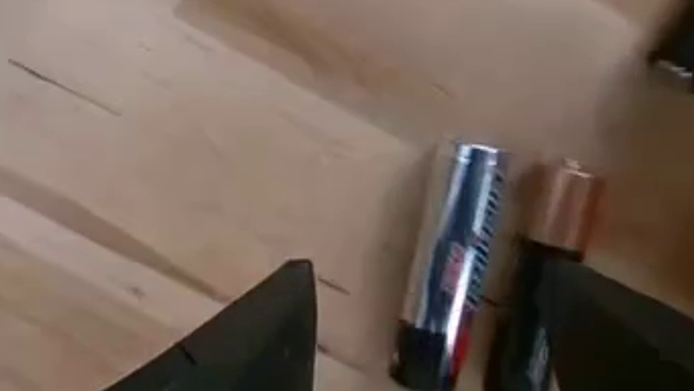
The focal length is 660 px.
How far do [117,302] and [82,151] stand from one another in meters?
0.031

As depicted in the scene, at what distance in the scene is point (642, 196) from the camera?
0.451 ft

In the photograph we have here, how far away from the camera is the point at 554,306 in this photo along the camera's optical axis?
101 mm

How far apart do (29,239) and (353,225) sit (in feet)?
0.210

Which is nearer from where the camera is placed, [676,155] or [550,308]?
[550,308]

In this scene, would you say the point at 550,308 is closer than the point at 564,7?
Yes

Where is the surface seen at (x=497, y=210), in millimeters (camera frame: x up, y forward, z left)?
(-3, 129, -30)

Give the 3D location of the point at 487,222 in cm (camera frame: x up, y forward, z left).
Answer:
(-0.5, 12.8, -2.8)

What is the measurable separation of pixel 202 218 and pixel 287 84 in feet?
0.105

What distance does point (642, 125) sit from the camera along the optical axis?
135 millimetres

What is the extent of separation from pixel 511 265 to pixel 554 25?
5.0 cm

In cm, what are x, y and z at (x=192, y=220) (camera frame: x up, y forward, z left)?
(-0.5, 13.5, 3.1)

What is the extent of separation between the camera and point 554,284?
10.1 centimetres

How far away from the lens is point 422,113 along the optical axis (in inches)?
5.23

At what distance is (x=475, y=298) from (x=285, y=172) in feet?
0.149

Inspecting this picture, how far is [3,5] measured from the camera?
0.127 meters

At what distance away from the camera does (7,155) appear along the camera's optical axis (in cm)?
13.1

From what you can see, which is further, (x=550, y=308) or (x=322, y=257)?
(x=322, y=257)

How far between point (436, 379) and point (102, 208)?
0.074 meters

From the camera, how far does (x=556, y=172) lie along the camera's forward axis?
5.27 inches

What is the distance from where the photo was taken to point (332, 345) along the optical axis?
0.140m
